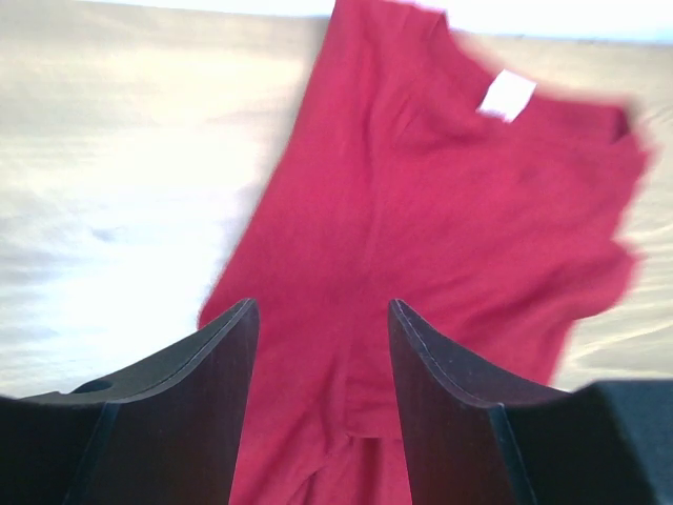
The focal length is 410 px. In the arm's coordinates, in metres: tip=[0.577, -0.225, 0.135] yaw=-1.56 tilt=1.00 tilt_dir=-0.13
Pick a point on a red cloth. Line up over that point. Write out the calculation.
Red cloth: pixel (443, 207)
Spot straight below the gripper: (294, 307)
Gap right in the image ≈ 0.097 m
Gap up in the image ≈ 0.066 m
Image right, in the arm's axes = (cos(yaw), sin(yaw)) = (cos(-1.56), sin(-1.56)) = (0.011, -1.000)
Image up, in the arm's axes = (-sin(yaw), cos(yaw)) = (1.000, 0.011)
Move = gap right × image right + gap up × image up = 0.097 × (0.011, -1.000) + 0.066 × (1.000, 0.011) = (0.067, -0.096) m
New position = tip + move = (0.577, -0.225) + (0.067, -0.096) = (0.644, -0.321) m
Distance to move = √(0.067² + (-0.096)²) = 0.117 m
Already lined up (within 0.02 m)? 0.117 ≥ 0.02, so no
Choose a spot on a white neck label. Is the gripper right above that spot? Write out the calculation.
White neck label: pixel (510, 92)
Spot straight below the gripper: (294, 307)
Gap right in the image ≈ 0.150 m
Gap up in the image ≈ 0.151 m
Image right, in the arm's axes = (cos(yaw), sin(yaw)) = (cos(-1.56), sin(-1.56)) = (0.011, -1.000)
Image up, in the arm's axes = (-sin(yaw), cos(yaw)) = (1.000, 0.011)
Move = gap right × image right + gap up × image up = 0.150 × (0.011, -1.000) + 0.151 × (1.000, 0.011) = (0.153, -0.148) m
New position = tip + move = (0.577, -0.225) + (0.153, -0.148) = (0.730, -0.373) m
Distance to move = √(0.153² + (-0.148)²) = 0.213 m
Lined up (within 0.02 m)? 0.213 ≥ 0.02, so no
